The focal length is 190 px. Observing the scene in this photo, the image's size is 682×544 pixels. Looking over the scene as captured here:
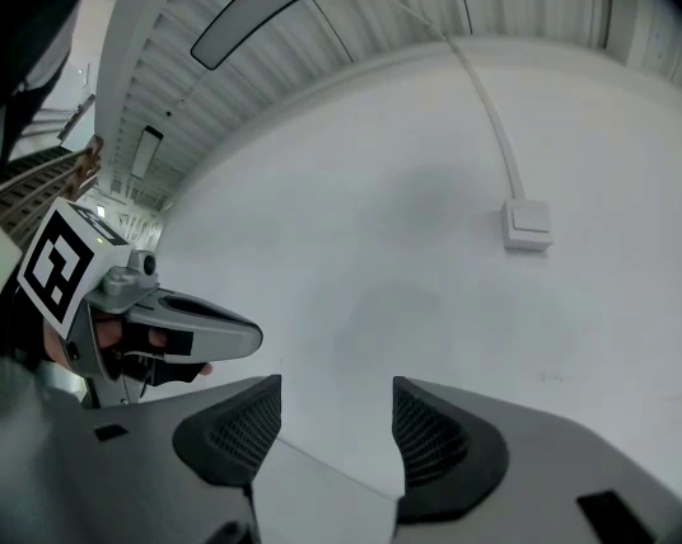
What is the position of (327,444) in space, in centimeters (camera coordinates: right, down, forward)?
(-3.0, 39.4, 34.3)

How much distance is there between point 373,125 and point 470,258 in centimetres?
53.8

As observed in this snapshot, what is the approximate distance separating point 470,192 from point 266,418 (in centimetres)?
49.1

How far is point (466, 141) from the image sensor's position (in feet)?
1.289

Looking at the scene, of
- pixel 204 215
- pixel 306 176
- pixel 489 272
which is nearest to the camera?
pixel 489 272

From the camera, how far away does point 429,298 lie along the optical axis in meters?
0.347

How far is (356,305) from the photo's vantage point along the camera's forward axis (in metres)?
0.415

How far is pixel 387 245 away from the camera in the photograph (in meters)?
0.420

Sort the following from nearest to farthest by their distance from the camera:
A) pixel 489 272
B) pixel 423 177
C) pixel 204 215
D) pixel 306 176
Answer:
pixel 489 272 → pixel 423 177 → pixel 306 176 → pixel 204 215

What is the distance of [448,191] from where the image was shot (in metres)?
0.385

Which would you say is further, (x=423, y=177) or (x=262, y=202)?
(x=262, y=202)

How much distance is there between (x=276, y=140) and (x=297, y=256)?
703 millimetres

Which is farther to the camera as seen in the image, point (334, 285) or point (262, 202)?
point (262, 202)

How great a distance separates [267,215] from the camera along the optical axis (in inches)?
26.43

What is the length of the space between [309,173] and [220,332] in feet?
2.092

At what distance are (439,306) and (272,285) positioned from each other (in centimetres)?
45.2

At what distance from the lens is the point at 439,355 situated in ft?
1.007

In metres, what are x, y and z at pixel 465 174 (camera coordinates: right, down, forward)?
(0.281, -0.227, 0.376)

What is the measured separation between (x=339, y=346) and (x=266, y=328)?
24.7 cm

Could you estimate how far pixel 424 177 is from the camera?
424 mm

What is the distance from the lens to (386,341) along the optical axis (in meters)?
0.362

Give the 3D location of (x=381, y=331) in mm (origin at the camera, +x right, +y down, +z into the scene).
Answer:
(82, 119, 373)

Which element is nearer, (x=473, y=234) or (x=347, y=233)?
(x=473, y=234)
